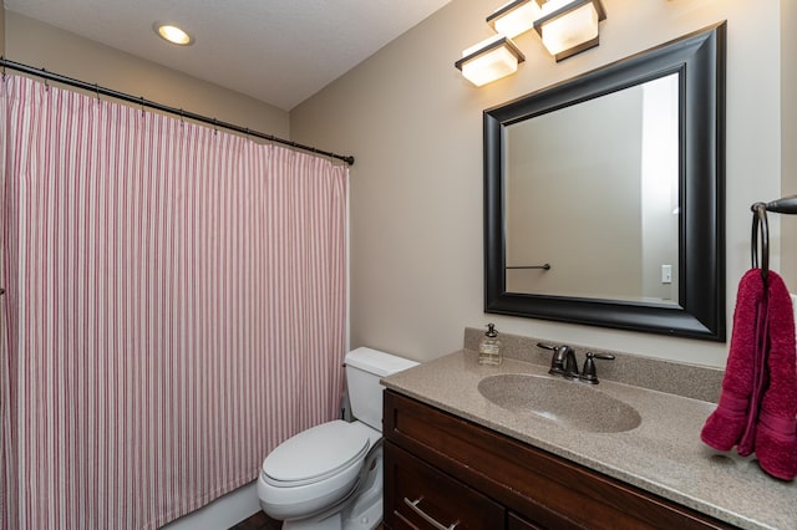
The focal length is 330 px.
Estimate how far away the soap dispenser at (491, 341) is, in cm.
125.3
